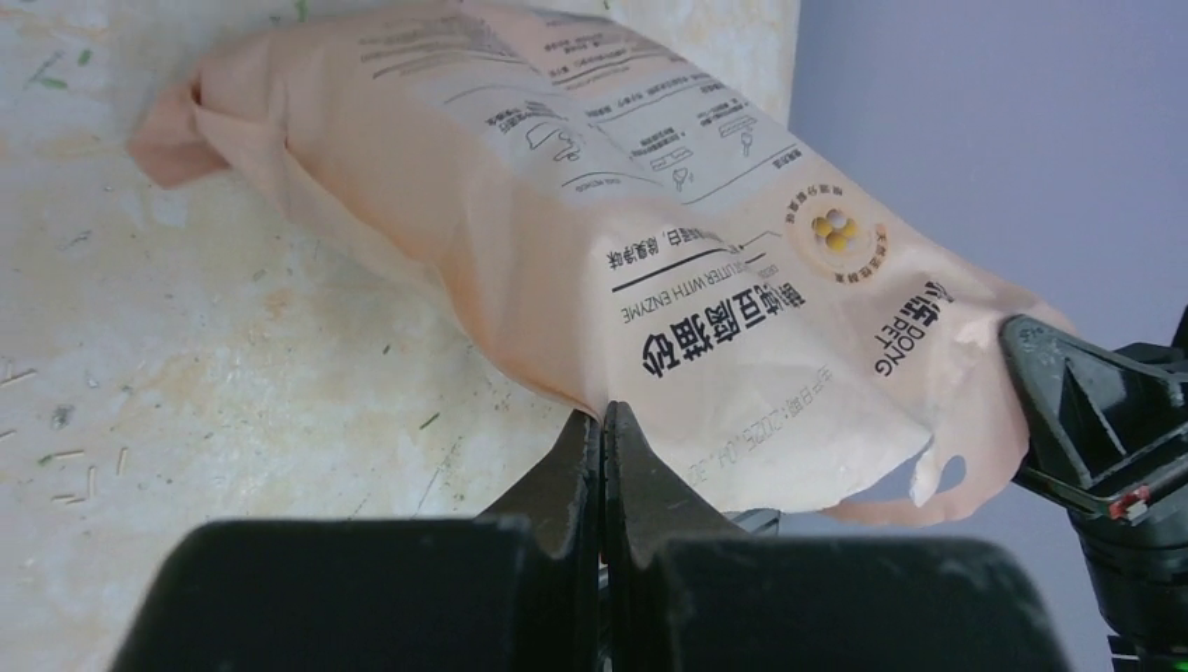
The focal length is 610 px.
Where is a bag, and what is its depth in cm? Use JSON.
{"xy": [678, 276], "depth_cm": 17.1}
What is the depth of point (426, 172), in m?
0.180
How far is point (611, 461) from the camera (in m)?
0.104
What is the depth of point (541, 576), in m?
0.041
